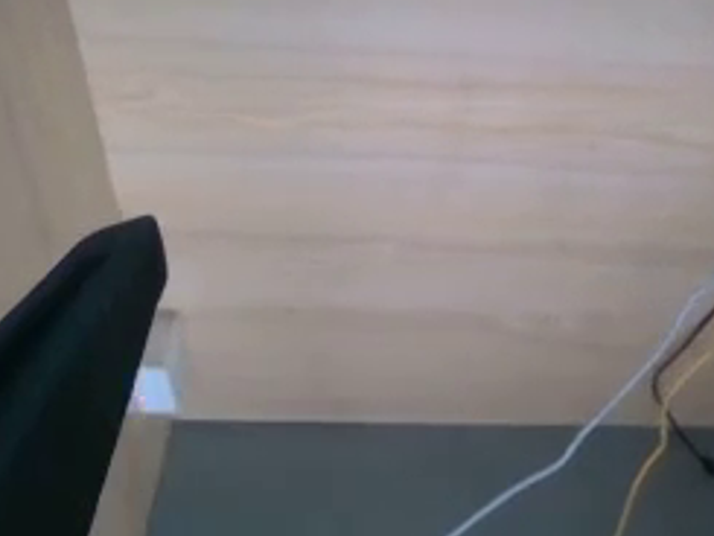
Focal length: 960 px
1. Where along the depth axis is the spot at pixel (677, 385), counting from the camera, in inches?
44.4 inches, roughly.
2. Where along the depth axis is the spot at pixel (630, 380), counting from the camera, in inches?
44.4 inches, roughly.
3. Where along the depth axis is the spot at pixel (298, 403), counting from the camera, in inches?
46.2 inches, roughly.
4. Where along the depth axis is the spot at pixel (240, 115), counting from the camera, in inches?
35.0 inches, roughly.
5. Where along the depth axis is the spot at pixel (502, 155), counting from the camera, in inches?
35.8 inches, roughly.
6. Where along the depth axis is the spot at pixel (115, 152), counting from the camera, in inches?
36.3 inches, roughly.
